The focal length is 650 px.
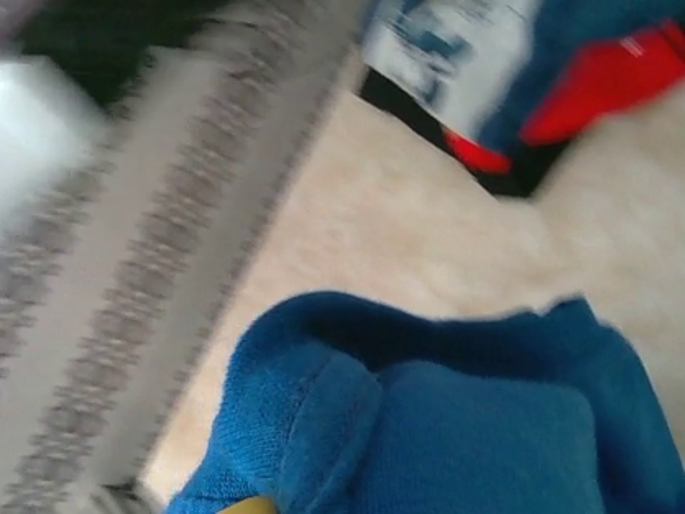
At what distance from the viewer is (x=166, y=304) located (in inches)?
29.27

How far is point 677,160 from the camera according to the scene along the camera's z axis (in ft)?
1.523

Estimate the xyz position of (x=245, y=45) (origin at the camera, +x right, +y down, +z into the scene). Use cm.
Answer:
(-11.0, -23.9, 73.9)

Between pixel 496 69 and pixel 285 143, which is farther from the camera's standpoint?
pixel 285 143

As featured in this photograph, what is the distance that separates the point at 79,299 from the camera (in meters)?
0.674

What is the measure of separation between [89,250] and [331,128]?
0.963 feet

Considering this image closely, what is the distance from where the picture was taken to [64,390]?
68.5 cm

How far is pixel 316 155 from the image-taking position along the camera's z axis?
0.728m

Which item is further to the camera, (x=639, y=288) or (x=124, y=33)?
(x=639, y=288)

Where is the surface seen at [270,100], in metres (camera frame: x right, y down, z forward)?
(-0.087, -0.184, 0.775)

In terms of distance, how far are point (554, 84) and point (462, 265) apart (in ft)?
0.508

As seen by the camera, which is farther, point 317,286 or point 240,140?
point 240,140

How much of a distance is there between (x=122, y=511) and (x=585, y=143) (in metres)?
0.603

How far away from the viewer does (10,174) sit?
0.871ft

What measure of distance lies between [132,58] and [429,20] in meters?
0.336

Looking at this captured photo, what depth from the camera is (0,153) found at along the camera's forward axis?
26.0 cm

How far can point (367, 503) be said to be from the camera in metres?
0.079

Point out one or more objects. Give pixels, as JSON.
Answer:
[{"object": "blue shirt", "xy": [488, 452]}]
